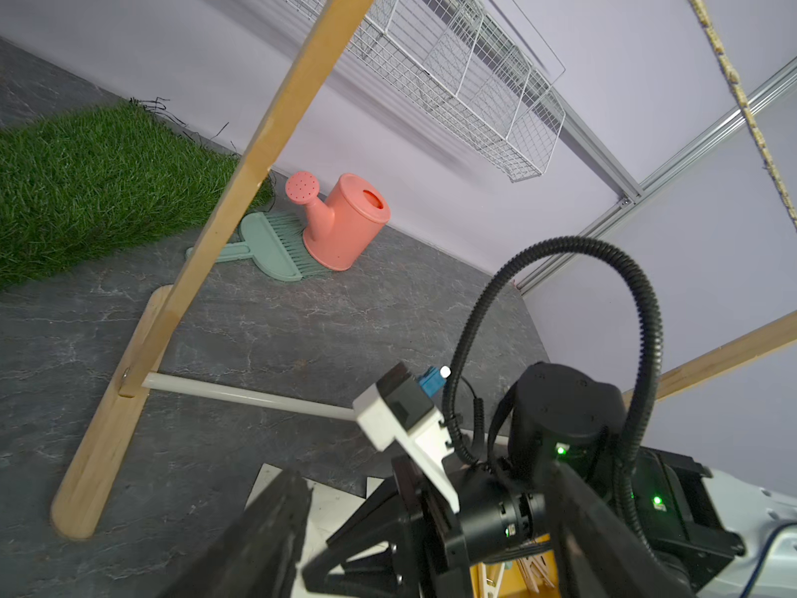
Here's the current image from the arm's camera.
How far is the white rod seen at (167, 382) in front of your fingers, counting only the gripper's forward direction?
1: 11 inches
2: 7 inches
2
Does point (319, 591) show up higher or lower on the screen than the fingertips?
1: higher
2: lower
2
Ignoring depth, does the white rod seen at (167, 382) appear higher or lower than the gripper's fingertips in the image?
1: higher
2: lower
1
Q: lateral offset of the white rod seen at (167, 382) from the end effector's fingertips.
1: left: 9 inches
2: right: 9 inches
1
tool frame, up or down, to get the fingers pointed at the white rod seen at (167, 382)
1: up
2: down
2
